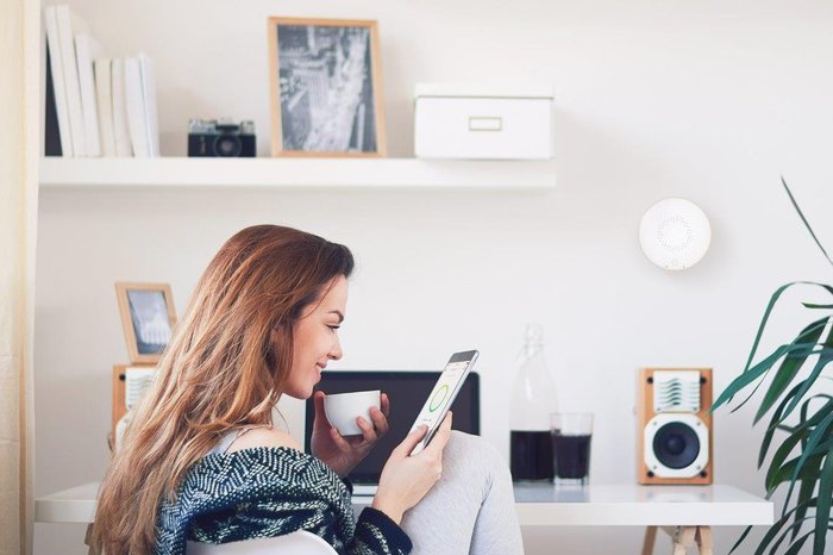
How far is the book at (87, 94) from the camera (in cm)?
231.8
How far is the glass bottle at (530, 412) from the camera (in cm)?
243.0
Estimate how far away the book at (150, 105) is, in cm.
235.9
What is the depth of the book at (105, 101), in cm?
234.0
